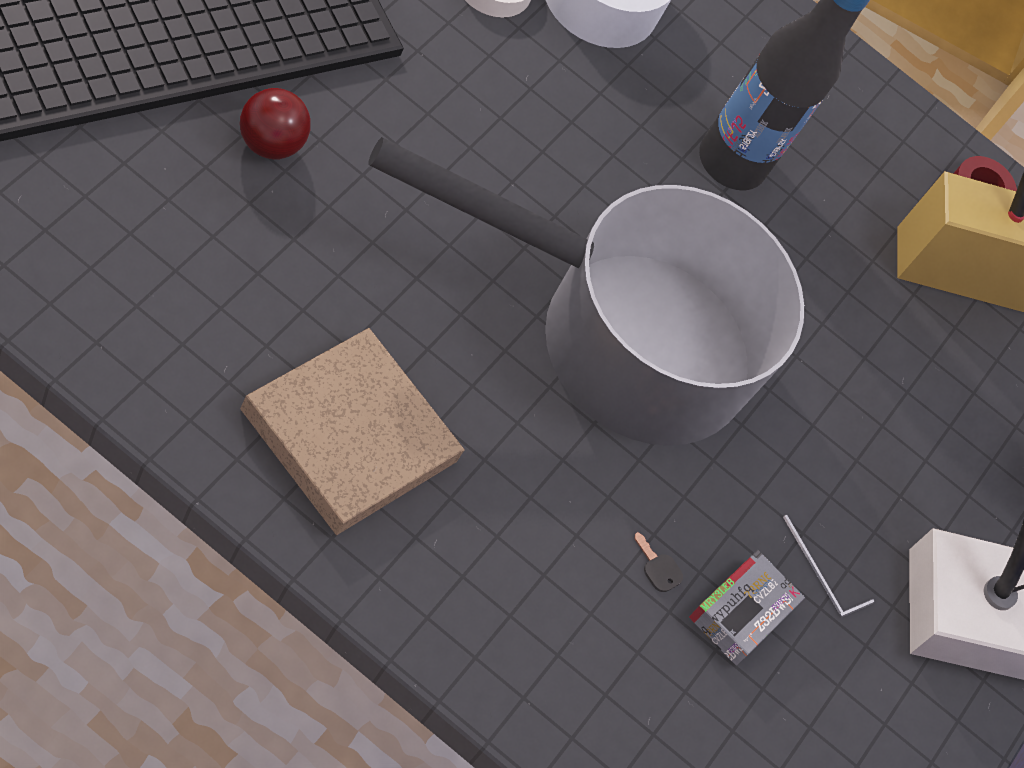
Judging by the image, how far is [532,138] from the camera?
172.6 cm

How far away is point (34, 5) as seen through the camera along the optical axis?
1.618 metres

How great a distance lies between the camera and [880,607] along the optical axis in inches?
63.61

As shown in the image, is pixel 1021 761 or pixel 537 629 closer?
pixel 537 629

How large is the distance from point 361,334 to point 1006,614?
1.669ft

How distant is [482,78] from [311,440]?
38.0cm

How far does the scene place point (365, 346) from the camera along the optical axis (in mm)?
1560

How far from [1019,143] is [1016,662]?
1.499 meters

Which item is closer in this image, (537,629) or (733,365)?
(537,629)

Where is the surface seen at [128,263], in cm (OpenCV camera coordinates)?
(-27.1, -8.5, 155.7)

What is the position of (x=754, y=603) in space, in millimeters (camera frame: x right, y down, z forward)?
(172, 155, 1557)

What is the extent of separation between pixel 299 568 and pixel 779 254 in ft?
1.414

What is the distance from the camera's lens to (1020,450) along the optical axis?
172.9 centimetres

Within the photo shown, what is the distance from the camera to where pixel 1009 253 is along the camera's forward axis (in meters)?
1.730

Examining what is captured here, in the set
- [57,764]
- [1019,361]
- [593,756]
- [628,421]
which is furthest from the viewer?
[57,764]

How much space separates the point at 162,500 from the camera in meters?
1.499

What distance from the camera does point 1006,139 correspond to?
2.961 metres

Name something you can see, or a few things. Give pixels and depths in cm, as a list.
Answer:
- pot (655, 294): 168.5 cm
- box (351, 430): 152.3 cm
